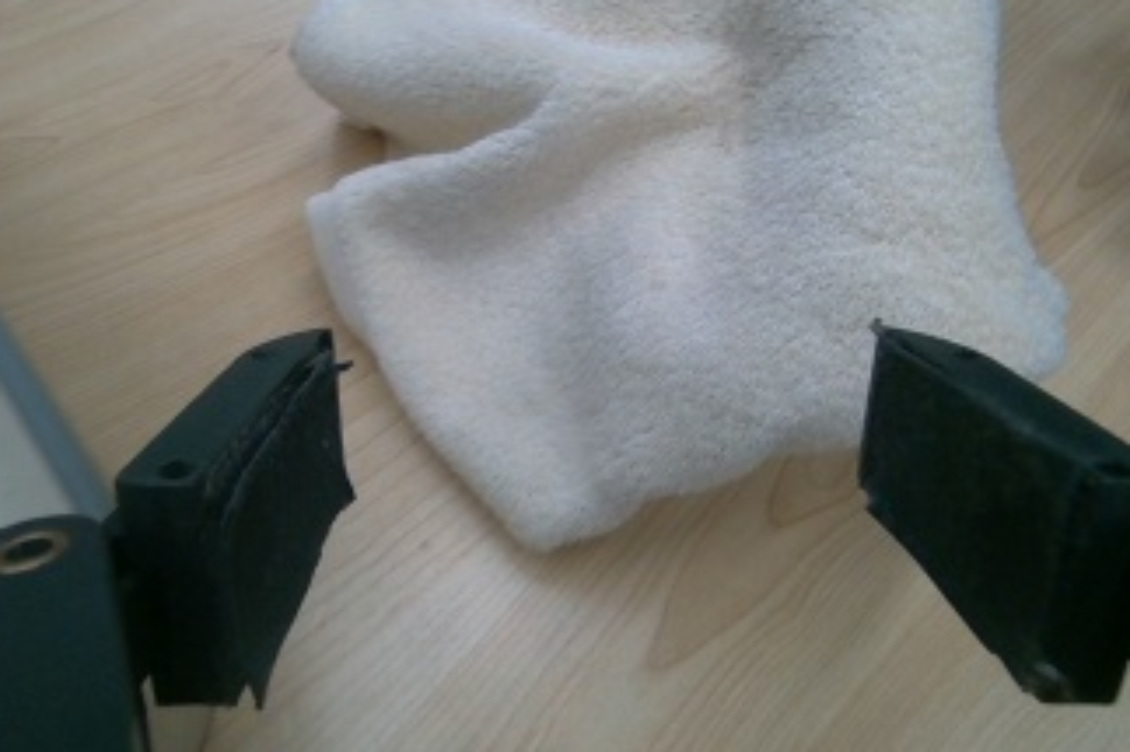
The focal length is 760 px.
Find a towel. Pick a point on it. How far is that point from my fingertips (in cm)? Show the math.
Where the fingertips would meet: at (589, 383), depth ~ 11.4 cm
Towel: at (676, 211), depth ~ 20.8 cm
Forward = object depth - fingertip depth = 20.8 - 11.4 = 9.4 cm
Right of the fingertips ~ 3.2 cm
Down from the fingertips ~ -4.1 cm
Total distance = sqrt(forward**2 + right**2 + down**2) = sqrt(9.4**2 + 3.2**2 + (-4.1)**2) = 10.7 cm
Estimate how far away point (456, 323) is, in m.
0.232
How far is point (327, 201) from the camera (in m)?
0.239
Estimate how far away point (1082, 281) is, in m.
0.284
